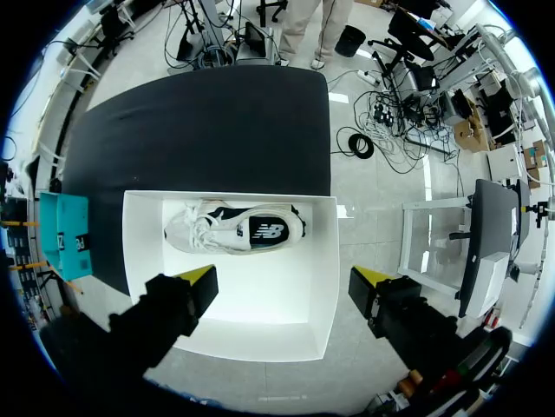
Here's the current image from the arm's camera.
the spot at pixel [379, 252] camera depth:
1179 millimeters
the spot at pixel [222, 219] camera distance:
309 millimeters
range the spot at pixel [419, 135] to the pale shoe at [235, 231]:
1609 millimeters
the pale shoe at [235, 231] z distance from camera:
295 millimeters
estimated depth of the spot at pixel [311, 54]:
1249 millimeters
